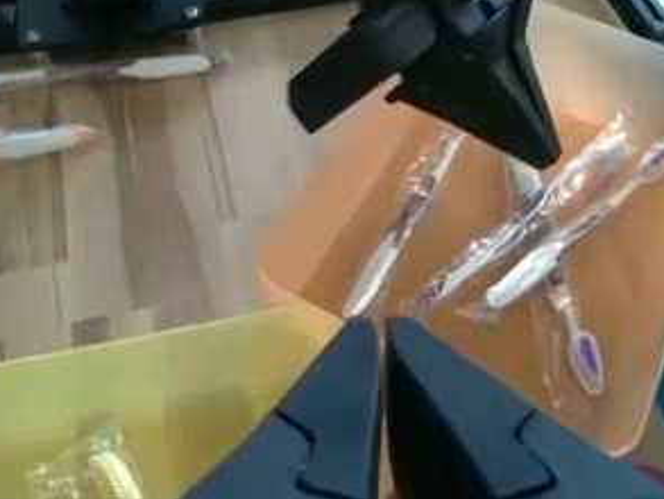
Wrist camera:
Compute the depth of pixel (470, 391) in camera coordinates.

0.080 metres

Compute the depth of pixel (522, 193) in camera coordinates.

0.436 metres

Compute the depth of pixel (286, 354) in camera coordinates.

0.356 metres

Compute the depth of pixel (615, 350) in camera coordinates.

0.391 metres

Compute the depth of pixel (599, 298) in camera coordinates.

0.412 metres

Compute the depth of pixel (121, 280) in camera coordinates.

0.412 metres

